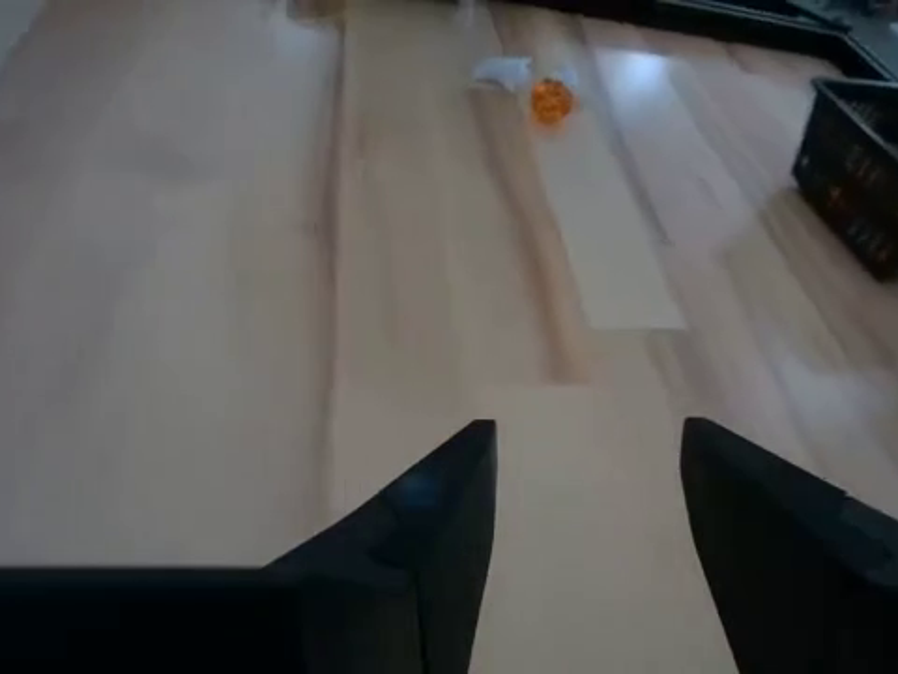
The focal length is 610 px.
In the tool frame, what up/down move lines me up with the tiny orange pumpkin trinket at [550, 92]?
Up: 7 cm.
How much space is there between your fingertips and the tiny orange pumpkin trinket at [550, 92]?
Approximately 27 cm.
